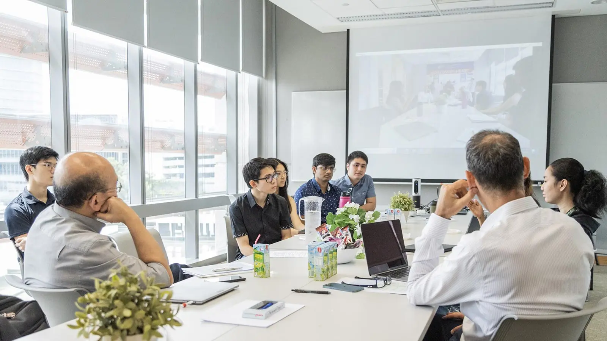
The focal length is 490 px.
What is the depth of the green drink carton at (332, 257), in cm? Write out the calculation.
Opposite edges: (332, 241), (332, 276)
Real size ≈ 16.1 cm
Apparent size = 276 − 241 = 35 px
Distance from the camera = focal length × real size / apparent size = 490 × 16.1 / 35 = 225.4 cm
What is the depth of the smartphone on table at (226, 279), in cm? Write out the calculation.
Opposite edges: (206, 280), (245, 277)
Real size ≈ 17.8 cm
Apparent size = √((245 − 206)² + (280 − 277)²) = 39 px
Distance from the camera = focal length × real size / apparent size = 490 × 17.8 / 39 = 223.6 cm
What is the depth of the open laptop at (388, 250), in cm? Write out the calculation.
Opposite edges: (383, 220), (393, 279)
Real size ≈ 29.2 cm
Apparent size = √((393 − 383)² + (279 − 220)²) = 60 px
Distance from the camera = focal length × real size / apparent size = 490 × 29.2 / 60 = 238.5 cm
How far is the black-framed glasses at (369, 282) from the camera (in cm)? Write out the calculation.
Opposite edges: (341, 281), (391, 283)
Real size ≈ 22.1 cm
Apparent size = √((391 − 341)² + (283 − 281)²) = 50 px
Distance from the camera = focal length × real size / apparent size = 490 × 22.1 / 50 = 216.6 cm
